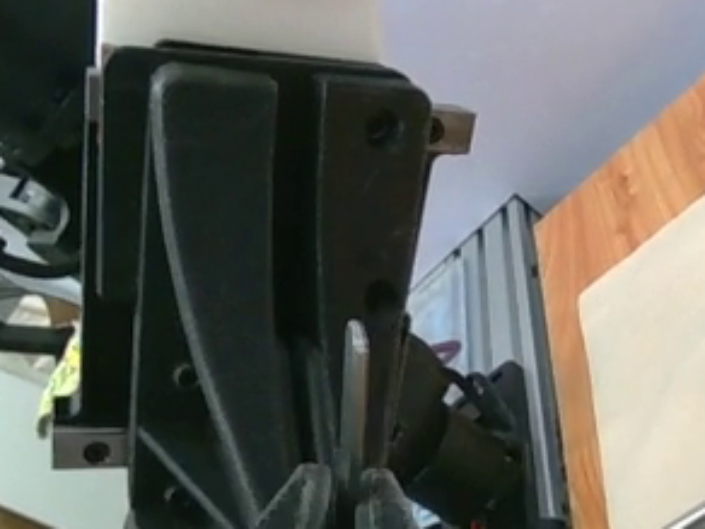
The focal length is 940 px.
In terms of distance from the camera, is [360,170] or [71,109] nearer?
[360,170]

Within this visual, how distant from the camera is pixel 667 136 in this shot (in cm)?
67.1

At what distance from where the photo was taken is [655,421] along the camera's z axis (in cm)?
49.9

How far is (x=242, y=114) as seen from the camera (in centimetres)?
17.2

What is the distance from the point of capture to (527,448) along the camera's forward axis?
574 mm

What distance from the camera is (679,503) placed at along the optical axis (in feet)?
1.468

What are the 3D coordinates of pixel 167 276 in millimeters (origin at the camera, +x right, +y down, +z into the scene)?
(-36, 3, 189)

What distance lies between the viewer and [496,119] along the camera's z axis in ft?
2.563

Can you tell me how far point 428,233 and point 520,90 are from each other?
0.157 meters

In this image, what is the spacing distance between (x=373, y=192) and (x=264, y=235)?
22 millimetres

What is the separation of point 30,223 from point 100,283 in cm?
14.8

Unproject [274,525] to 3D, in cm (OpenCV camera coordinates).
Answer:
(-1.0, 3.2, 11.3)

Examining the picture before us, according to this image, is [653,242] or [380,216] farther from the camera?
[653,242]

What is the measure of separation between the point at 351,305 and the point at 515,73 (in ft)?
2.013

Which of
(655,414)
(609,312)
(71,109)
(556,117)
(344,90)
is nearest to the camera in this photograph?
(344,90)

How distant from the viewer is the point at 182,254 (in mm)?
169

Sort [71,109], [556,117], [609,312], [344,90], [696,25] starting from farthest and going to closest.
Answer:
[556,117] → [696,25] → [609,312] → [71,109] → [344,90]

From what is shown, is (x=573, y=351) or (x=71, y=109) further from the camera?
(x=573, y=351)

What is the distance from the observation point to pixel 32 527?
358.3cm

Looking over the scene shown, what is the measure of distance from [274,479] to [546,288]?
1.809 ft

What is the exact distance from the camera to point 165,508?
202 millimetres

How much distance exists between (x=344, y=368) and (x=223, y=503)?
0.035 meters

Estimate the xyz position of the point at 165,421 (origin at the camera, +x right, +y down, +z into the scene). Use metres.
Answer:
(-0.039, 0.033, 0.195)
